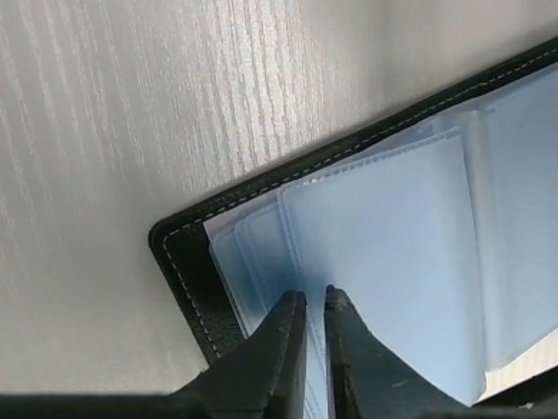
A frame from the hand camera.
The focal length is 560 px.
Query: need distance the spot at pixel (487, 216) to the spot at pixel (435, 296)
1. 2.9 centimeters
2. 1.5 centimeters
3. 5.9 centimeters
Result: 1
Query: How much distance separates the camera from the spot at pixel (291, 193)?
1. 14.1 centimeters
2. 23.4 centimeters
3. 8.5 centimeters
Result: 1
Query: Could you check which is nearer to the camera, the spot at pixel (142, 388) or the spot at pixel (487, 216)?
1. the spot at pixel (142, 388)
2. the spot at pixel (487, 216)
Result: 1
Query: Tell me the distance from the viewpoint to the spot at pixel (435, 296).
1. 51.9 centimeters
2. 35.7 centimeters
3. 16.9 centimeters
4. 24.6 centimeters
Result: 3
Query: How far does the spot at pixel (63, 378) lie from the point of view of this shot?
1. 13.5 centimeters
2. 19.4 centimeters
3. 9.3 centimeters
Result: 1
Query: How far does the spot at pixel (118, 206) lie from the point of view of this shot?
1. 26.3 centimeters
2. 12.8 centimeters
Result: 2
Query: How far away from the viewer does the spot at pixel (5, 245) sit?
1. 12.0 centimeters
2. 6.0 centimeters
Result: 1
